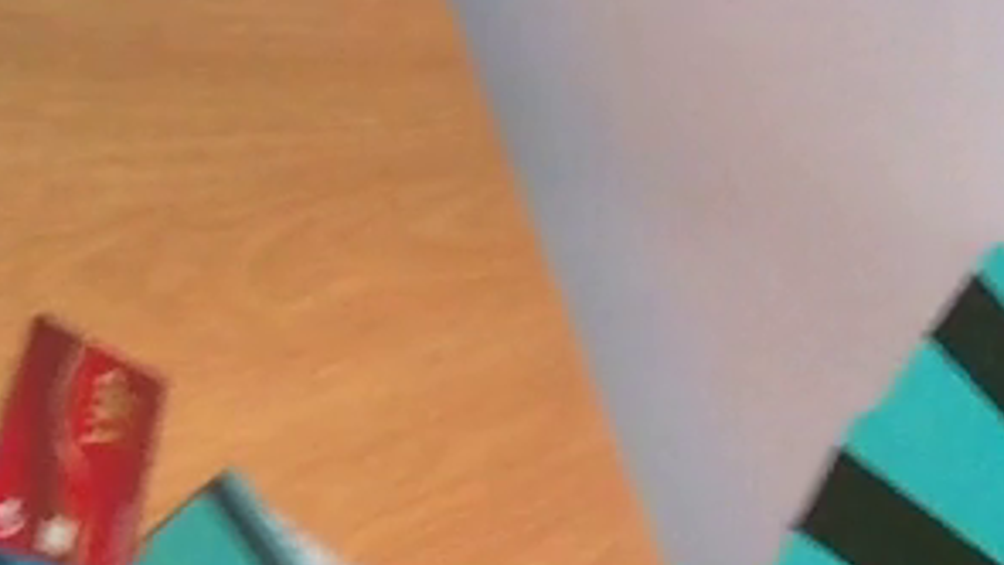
Which way should a virtual pan shift the view, left or right, so that the red card @ (69,461) drifts toward the centre? Return JSON.
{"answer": "left"}
Would the centre of the photo get closer to the red card @ (69,461) if the red card @ (69,461) were nudged slightly leftward? Return JSON.
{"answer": "no"}
